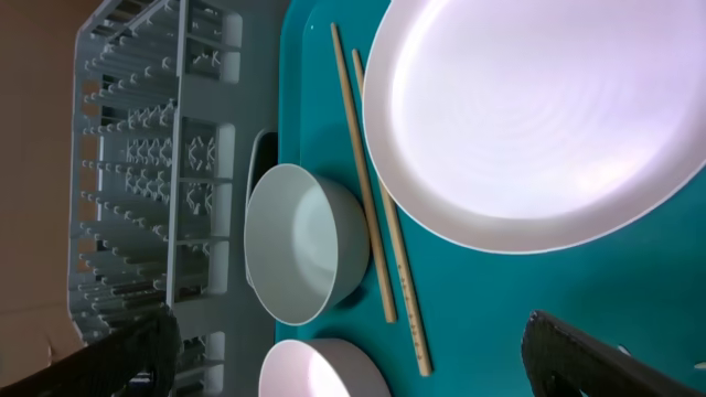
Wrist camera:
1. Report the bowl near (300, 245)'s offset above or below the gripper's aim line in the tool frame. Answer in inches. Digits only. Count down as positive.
4.2
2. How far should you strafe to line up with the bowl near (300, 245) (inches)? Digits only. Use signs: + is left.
1.8
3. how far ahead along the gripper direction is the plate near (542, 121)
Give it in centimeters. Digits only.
11.8
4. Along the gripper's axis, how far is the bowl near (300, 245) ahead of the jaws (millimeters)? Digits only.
208
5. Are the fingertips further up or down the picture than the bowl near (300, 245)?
down
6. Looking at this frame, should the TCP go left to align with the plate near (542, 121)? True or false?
false
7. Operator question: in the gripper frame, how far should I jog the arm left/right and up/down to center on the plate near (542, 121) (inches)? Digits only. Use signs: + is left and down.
[-4.0, -1.1]
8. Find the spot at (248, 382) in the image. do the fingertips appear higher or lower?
higher
